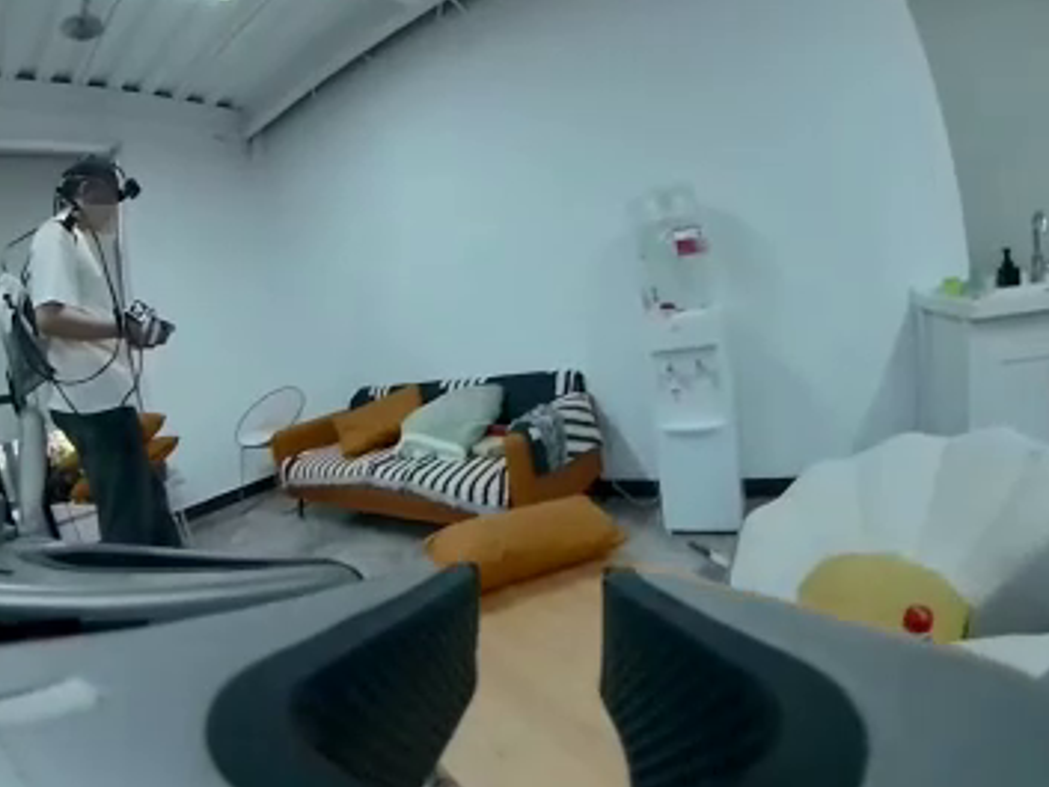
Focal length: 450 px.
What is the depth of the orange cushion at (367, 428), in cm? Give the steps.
Real size ≈ 43.1 cm
Opposite edges: (340, 440), (417, 408)
Size in pixels = √((417 − 340)² + (440 − 408)²) = 83 px
Distance = focal length × real size / size in pixels = 450 × 43.1 / 83 = 233.7 cm
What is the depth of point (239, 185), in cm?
283.2
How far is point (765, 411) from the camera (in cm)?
171.2
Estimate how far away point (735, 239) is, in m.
1.665
